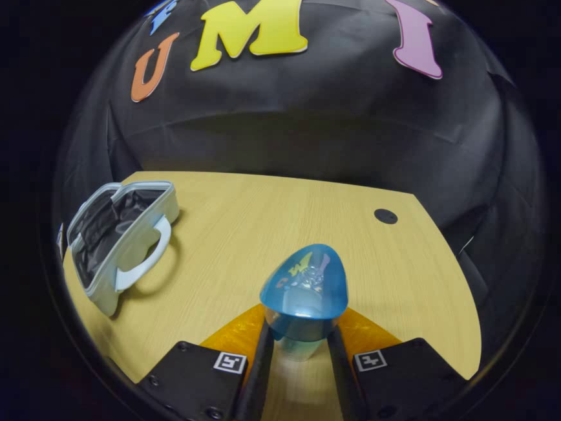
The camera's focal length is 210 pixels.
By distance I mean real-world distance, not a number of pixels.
Determine the distance from the spot at (137, 215) to the spot at (230, 221).
Approximately 22.3 centimetres.
distance camera the bottle at (304, 285)
I'd estimate 8.7 centimetres.
I want to know how far the spot at (147, 125) is from the camera.
59.9 centimetres or so.
